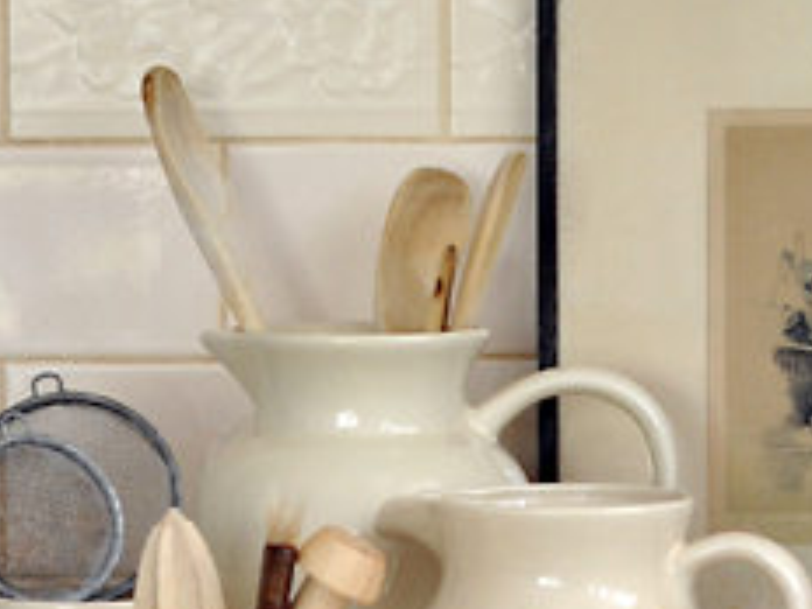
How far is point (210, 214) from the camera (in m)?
1.548
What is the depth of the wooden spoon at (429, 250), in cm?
155.8
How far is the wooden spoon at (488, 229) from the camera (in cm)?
157.7
